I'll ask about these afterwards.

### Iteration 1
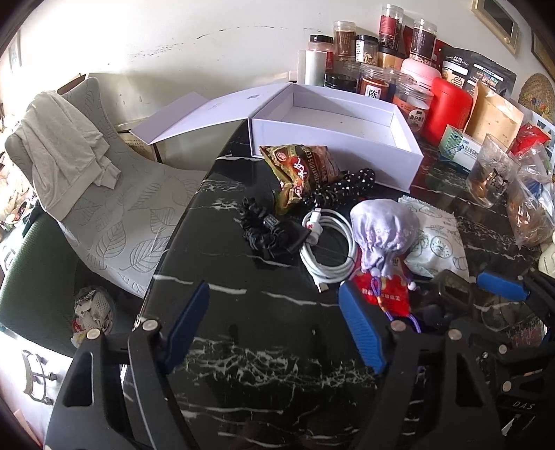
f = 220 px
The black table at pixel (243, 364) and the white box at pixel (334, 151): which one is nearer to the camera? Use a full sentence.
Between the black table at pixel (243, 364) and the white box at pixel (334, 151), the lens is nearest to the black table.


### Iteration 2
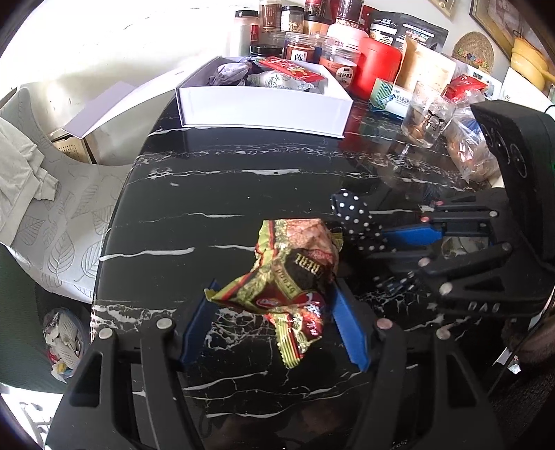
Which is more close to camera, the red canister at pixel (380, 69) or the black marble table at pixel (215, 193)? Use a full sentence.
When the red canister at pixel (380, 69) and the black marble table at pixel (215, 193) are compared by distance to the camera, the closer is the black marble table.


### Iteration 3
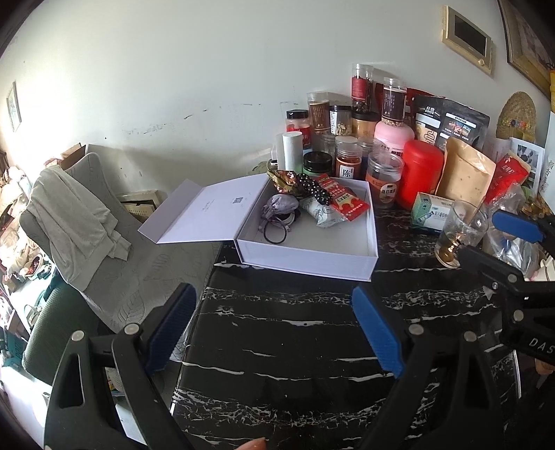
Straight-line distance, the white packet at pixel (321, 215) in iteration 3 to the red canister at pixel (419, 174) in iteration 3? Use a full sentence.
A string stretched from the white packet at pixel (321, 215) in iteration 3 to the red canister at pixel (419, 174) in iteration 3 would measure 0.240 meters.

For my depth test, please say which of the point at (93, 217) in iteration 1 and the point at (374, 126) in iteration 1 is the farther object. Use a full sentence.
Between the point at (374, 126) in iteration 1 and the point at (93, 217) in iteration 1, the one that lies farther from the camera is the point at (93, 217) in iteration 1.

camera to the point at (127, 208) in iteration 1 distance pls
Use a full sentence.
The camera sees the point at (127, 208) in iteration 1 at a depth of 0.581 meters.

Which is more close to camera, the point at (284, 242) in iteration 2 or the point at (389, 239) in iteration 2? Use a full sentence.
Comparing the point at (284, 242) in iteration 2 with the point at (389, 239) in iteration 2, the nearer to the camera is the point at (284, 242) in iteration 2.

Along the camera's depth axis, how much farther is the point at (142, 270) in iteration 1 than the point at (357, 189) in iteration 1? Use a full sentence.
Seen from the camera, the point at (142, 270) in iteration 1 lies further off than the point at (357, 189) in iteration 1 by about 0.252 meters.

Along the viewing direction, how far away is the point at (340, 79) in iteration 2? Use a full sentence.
Looking through the camera, the point at (340, 79) in iteration 2 is about 0.362 meters away.

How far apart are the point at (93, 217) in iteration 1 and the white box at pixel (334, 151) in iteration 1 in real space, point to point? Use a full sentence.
As the crow flies, the point at (93, 217) in iteration 1 to the white box at pixel (334, 151) in iteration 1 is 0.707 meters.

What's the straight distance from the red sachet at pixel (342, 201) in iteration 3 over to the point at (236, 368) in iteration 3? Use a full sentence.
The point at (236, 368) in iteration 3 lies at a distance from the red sachet at pixel (342, 201) in iteration 3 of about 0.340 meters.

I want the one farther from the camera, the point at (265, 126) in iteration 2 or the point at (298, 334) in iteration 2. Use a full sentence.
Comparing how far the point at (265, 126) in iteration 2 and the point at (298, 334) in iteration 2 are from the camera, the farther is the point at (265, 126) in iteration 2.

